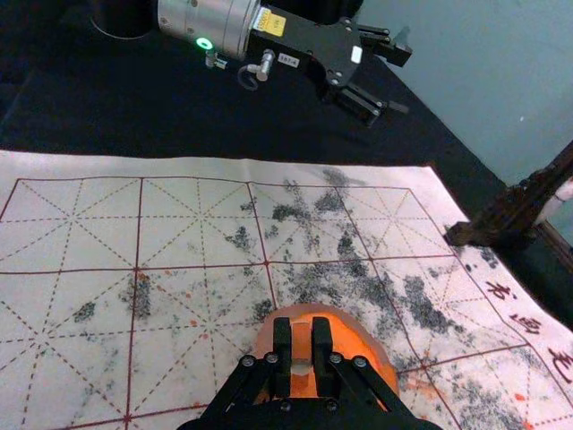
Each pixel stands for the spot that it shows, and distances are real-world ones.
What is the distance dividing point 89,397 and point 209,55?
0.960 feet

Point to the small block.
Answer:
(302, 342)

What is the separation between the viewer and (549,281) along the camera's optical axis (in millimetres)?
351

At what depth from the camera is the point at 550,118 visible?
42.1 cm

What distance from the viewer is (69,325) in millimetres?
217

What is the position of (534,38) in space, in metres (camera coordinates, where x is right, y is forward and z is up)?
(0.315, 0.441, 0.224)

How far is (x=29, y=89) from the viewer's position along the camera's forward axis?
0.382 metres

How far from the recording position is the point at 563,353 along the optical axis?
0.280 m

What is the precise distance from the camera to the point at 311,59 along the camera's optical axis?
0.296m

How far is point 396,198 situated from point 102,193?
297 mm

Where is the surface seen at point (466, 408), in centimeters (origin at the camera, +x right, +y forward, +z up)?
(12.2, 23.4, -12.9)

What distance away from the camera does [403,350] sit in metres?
0.259

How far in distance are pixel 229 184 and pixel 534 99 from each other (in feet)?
1.301

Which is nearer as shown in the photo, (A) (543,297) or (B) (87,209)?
(B) (87,209)

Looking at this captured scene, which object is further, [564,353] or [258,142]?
[258,142]

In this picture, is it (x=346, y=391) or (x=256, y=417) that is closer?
(x=256, y=417)

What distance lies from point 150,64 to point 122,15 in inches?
8.00

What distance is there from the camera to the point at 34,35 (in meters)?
0.471
